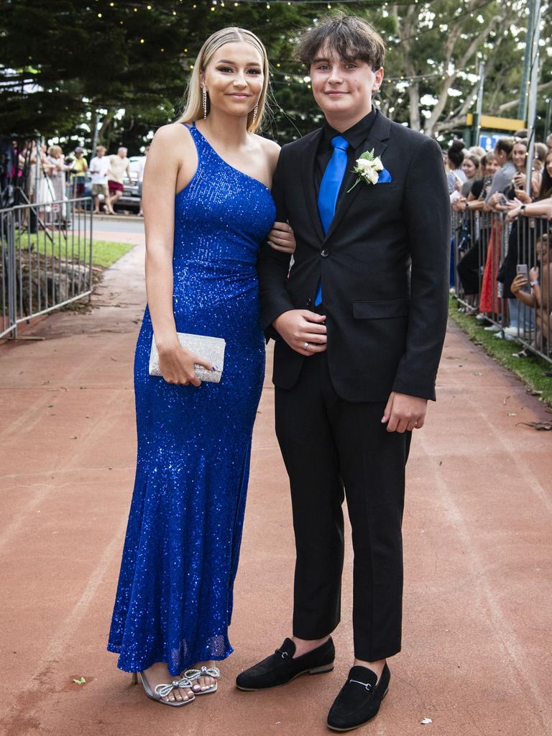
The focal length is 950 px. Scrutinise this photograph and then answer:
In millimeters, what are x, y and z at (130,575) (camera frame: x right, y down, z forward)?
(-504, 717, 3295)

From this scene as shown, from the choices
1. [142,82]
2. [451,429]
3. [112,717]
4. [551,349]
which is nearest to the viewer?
[112,717]

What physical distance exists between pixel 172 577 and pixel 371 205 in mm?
1400

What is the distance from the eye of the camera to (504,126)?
822 inches

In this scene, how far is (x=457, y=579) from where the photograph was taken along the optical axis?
4227 mm

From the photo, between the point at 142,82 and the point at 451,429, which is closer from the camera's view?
the point at 451,429

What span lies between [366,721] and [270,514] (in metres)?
2.03

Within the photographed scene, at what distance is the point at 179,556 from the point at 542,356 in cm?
609

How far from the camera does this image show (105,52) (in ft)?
30.4

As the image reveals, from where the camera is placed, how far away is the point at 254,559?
175 inches

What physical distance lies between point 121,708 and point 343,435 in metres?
1.18

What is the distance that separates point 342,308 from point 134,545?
109 centimetres

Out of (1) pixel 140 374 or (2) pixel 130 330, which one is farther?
(2) pixel 130 330

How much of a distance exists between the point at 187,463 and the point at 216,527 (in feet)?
0.84

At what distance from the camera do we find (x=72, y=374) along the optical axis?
334 inches

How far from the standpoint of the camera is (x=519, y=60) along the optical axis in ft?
154

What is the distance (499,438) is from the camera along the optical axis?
6.52 metres

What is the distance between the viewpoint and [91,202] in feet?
45.2

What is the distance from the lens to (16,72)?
1073 centimetres

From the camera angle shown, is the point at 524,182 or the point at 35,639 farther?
the point at 524,182

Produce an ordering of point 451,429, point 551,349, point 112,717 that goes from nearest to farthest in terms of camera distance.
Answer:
point 112,717
point 451,429
point 551,349

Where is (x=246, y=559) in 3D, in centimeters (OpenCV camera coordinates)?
(-14, 90, 446)

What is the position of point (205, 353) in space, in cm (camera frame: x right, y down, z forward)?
(-24, -5, 316)
